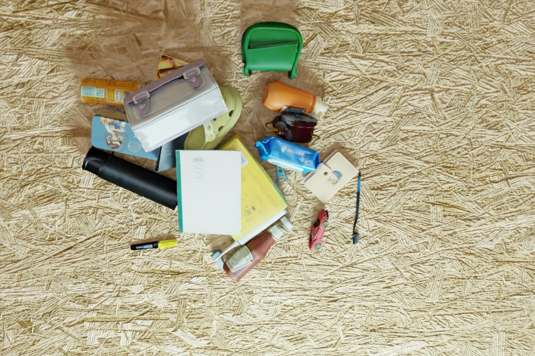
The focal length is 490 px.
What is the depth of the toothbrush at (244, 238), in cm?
120.9
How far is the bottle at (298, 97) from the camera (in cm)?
110.4
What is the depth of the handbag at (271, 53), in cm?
107.2
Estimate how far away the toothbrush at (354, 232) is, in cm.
119.5
